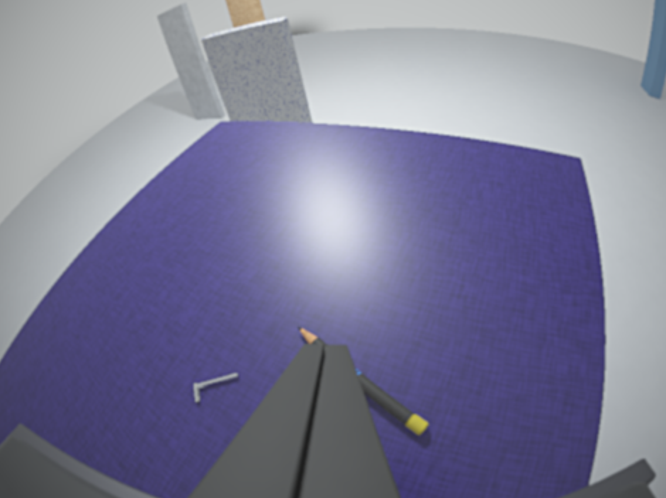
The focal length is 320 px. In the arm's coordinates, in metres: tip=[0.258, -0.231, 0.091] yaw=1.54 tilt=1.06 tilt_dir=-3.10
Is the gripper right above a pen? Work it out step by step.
Pen: at (380, 395)
Where the gripper would land if lowered vertically: (367, 418)
Offset right in the image ~ 0.010 m
Offset up in the image ~ 0.013 m
Image right, in the arm's axes = (cos(yaw), sin(yaw)) = (cos(1.54), sin(1.54)) = (0.031, 1.000)
Image up, in the arm's axes = (-sin(yaw), cos(yaw)) = (-1.000, 0.031)
Move = offset right * image right + offset up * image up = 0.010 * (0.031, 1.000) + 0.013 * (-1.000, 0.031) = (-0.013, 0.010) m
Target = tip + move = (0.258, -0.231) + (-0.013, 0.010) = (0.245, -0.221) m
Length of the move = sqrt((-0.013)**2 + 0.010**2) = 0.016 m
Lined up (within 0.02 m)? 0.016 < 0.02, so yes
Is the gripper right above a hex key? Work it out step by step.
Hex key: at (211, 382)
Where the gripper would land if lowered vertically: (367, 418)
Offset right in the image ~ -0.120 m
Offset up in the image ~ 0.020 m
Image right, in the arm's axes = (cos(yaw), sin(yaw)) = (cos(1.54), sin(1.54)) = (0.031, 1.000)
Image up, in the arm's axes = (-sin(yaw), cos(yaw)) = (-1.000, 0.031)
Move = offset right * image right + offset up * image up = -0.120 * (0.031, 1.000) + 0.020 * (-1.000, 0.031) = (-0.024, -0.119) m
Target = tip + move = (0.258, -0.231) + (-0.024, -0.119) = (0.234, -0.350) m
Length of the move = sqrt((-0.024)**2 + (-0.119)**2) = 0.121 m
Lined up (within 0.02 m)? 0.121 >= 0.02, so no
